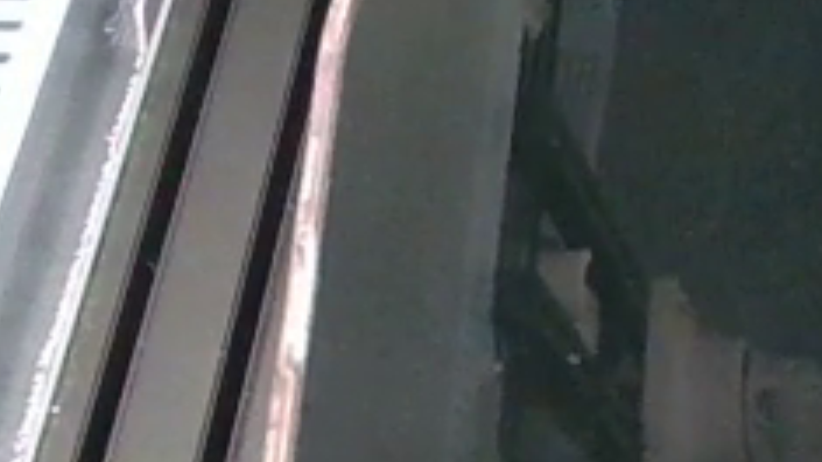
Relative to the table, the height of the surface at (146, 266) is 0.0 centimetres.
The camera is 28.9 centimetres above the table.
